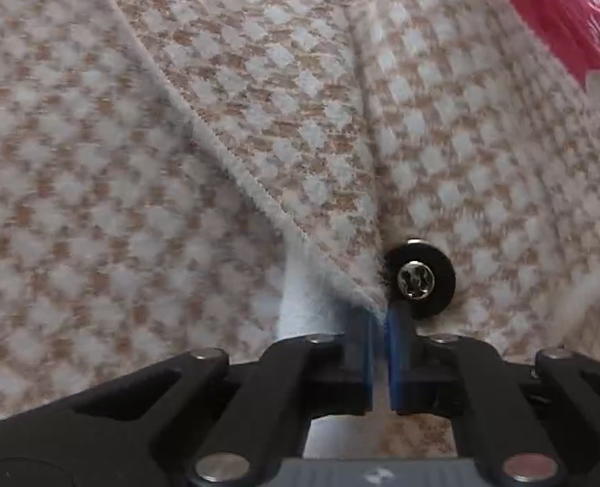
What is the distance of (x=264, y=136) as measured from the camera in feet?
0.457

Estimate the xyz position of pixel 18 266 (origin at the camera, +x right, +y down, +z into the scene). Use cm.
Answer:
(-6.4, 0.7, 10.7)

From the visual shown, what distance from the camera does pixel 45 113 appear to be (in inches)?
4.67

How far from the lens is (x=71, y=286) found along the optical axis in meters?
0.112

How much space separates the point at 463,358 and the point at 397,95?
0.300ft

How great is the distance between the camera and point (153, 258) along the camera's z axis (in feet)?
0.410

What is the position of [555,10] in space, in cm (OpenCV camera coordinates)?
(21.1, -19.4, 36.7)

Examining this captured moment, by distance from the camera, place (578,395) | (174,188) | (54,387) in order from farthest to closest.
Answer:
(174,188) > (54,387) > (578,395)

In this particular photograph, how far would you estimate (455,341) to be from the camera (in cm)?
10.1

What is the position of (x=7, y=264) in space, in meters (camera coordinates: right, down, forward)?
(-0.067, 0.006, 0.105)

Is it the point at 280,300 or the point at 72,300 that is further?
the point at 280,300

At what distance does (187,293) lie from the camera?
128mm

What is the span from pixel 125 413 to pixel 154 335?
41mm

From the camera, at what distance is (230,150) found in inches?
5.31

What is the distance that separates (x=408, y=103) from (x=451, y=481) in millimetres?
120

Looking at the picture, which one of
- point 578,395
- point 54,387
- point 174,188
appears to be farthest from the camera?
point 174,188

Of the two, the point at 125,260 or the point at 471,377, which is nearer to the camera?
the point at 471,377

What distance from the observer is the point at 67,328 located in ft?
0.358

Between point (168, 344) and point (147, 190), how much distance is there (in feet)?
0.127

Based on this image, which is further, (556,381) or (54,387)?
(54,387)

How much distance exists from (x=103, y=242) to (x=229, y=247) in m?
0.034

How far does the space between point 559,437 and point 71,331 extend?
10.0 cm

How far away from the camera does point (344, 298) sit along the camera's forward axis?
0.127 metres
